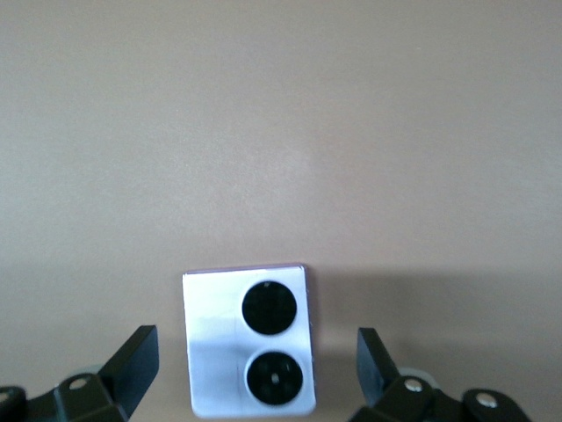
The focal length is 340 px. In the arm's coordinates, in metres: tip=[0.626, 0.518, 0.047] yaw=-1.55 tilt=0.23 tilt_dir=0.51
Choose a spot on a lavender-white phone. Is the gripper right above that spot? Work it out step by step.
Lavender-white phone: at (249, 346)
Spot straight below the gripper: (270, 320)
Error right in the picture ≈ -0.012 m
Error up in the picture ≈ -0.016 m
Picture right, in the arm's axes = (cos(yaw), sin(yaw)) = (cos(-1.55), sin(-1.55)) = (0.021, -1.000)
Picture up, in the arm's axes = (-sin(yaw), cos(yaw)) = (1.000, 0.021)
Move = error right × picture right + error up × picture up = -0.012 × (0.021, -1.000) + (-0.016) × (1.000, 0.021) = (-0.016, 0.012) m
Target = tip + move = (0.626, 0.518) + (-0.016, 0.012) = (0.610, 0.530) m
Length of the move = √((-0.016)² + 0.012²) = 0.02000 m
Lined up (within 0.02 m)? 0.02000 ≥ 0.02, so no
